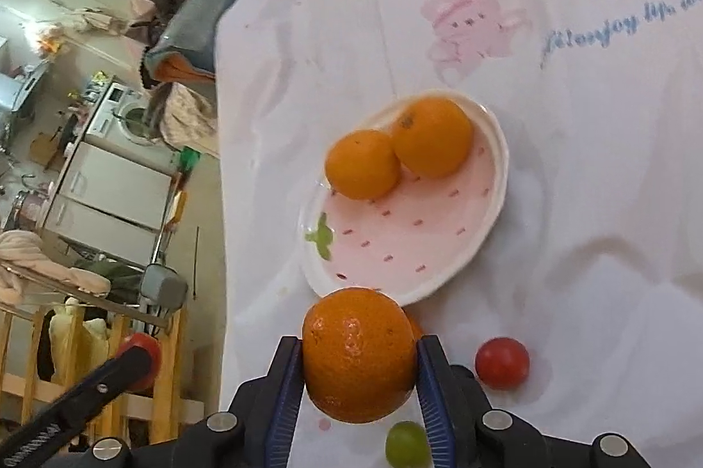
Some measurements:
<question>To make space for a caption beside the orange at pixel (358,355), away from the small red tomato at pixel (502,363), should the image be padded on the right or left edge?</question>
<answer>left</answer>
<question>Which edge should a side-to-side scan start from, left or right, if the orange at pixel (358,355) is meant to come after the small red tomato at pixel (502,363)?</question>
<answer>right</answer>
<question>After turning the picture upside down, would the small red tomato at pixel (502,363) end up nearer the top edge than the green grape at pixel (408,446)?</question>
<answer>no</answer>
